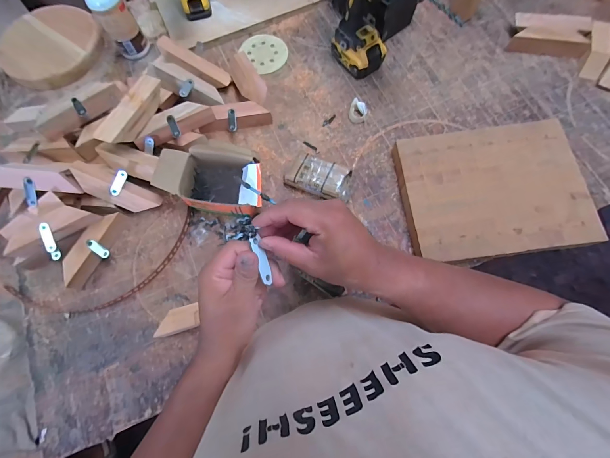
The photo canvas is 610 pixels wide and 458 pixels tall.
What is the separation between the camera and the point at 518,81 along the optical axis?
0.694 m

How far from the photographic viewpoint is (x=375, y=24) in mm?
678

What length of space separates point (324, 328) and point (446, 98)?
618mm

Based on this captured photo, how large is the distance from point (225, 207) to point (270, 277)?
1.027 ft

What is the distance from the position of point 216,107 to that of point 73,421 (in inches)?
25.17

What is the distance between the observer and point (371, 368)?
23.0cm

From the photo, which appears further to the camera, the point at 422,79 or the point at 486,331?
the point at 422,79

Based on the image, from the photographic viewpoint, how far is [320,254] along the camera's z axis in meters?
0.275

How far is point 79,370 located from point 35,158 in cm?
40.4

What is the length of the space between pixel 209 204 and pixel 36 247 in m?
0.321

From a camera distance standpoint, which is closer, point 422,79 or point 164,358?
point 164,358

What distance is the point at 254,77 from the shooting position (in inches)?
24.86

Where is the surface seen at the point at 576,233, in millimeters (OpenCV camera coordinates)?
(479, 8, 533)

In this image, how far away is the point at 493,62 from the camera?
70.8 centimetres

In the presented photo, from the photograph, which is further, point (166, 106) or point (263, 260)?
point (166, 106)

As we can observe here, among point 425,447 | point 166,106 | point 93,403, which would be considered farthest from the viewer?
point 166,106

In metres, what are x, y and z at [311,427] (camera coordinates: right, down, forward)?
(0.004, 0.136, 0.207)

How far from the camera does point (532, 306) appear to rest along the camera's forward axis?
31.5 cm

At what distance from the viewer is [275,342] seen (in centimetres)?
33.4

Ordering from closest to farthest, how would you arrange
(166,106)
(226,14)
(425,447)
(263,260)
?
(425,447), (263,260), (166,106), (226,14)

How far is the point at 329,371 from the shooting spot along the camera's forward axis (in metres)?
0.251

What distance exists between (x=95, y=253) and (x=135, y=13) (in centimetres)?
65.9

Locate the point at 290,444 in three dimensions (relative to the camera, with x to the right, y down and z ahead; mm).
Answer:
(-9, 140, 196)
